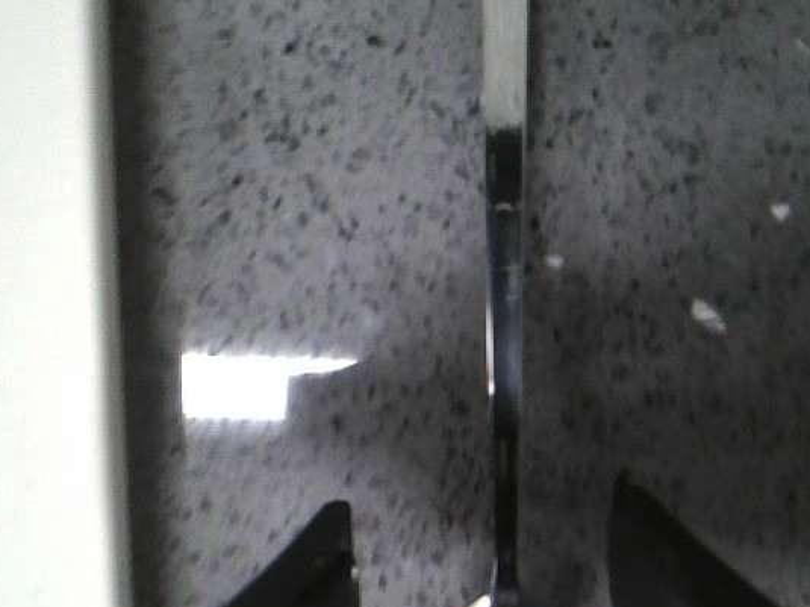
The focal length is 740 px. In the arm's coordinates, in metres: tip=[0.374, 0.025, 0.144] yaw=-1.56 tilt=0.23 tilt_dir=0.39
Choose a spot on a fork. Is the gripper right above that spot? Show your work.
Fork: pixel (504, 456)
Spot straight below the gripper: (499, 486)
Offset right in the picture ≈ 0.001 m
Offset up in the picture ≈ 0.006 m
Picture right, in the arm's axes = (cos(yaw), sin(yaw)) = (cos(-1.56), sin(-1.56)) = (0.011, -1.000)
Picture up, in the arm's axes = (-sin(yaw), cos(yaw)) = (1.000, 0.011)
Move = offset right * picture right + offset up * picture up = 0.001 * (0.011, -1.000) + 0.006 * (1.000, 0.011) = (0.006, -0.001) m
Target = tip + move = (0.374, 0.025) + (0.006, -0.001) = (0.380, 0.024) m
Length of the move = sqrt(0.006^2 + (-0.001)^2) = 0.006 m
Lined up (within 0.02 m)? 0.006 < 0.02, so yes
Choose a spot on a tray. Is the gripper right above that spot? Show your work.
Tray: pixel (43, 303)
Spot straight below the gripper: (499, 486)
Offset right in the picture ≈ -0.089 m
Offset up in the picture ≈ 0.038 m
Picture right, in the arm's axes = (cos(yaw), sin(yaw)) = (cos(-1.56), sin(-1.56)) = (0.011, -1.000)
Picture up, in the arm's axes = (-sin(yaw), cos(yaw)) = (1.000, 0.011)
Move = offset right * picture right + offset up * picture up = -0.089 * (0.011, -1.000) + 0.038 * (1.000, 0.011) = (0.037, 0.089) m
Target = tip + move = (0.374, 0.025) + (0.037, 0.089) = (0.411, 0.114) m
Length of the move = sqrt(0.037^2 + 0.089^2) = 0.096 m
Lined up (within 0.02 m)? 0.096 >= 0.02, so no
